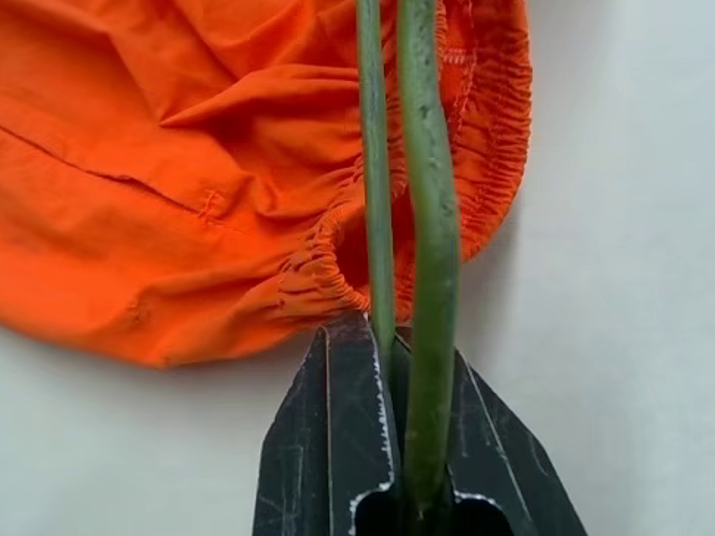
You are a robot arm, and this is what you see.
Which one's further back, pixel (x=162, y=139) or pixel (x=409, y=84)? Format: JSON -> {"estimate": "pixel (x=162, y=139)"}
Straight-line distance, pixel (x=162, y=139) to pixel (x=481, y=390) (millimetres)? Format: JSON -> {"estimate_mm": 147}
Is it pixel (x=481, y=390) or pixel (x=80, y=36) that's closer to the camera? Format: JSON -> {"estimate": "pixel (x=481, y=390)"}
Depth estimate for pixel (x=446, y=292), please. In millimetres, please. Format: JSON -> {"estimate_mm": 62}
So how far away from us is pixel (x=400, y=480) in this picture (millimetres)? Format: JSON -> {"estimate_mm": 61}
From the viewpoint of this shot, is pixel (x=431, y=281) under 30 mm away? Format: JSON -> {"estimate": false}
